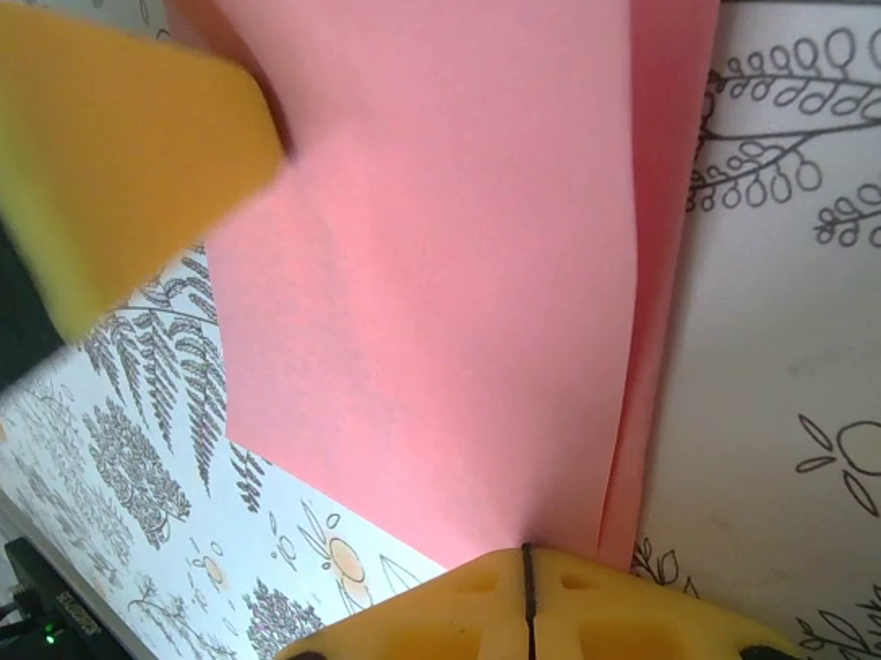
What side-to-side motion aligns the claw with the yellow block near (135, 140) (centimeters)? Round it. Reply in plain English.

That's 4 cm left.

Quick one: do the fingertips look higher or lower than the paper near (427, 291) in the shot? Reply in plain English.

In the shot, the fingertips appear lower than the paper near (427, 291).

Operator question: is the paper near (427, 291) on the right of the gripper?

No

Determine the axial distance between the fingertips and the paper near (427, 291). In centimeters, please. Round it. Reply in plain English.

2 cm more.

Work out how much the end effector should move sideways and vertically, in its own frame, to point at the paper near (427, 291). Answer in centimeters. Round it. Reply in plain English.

Shift 2 cm left and 4 cm up.

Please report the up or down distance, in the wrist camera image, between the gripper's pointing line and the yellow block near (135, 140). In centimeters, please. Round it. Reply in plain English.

Looks like 6 cm up.

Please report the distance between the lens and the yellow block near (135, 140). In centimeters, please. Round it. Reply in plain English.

Somewhere near 7 cm.

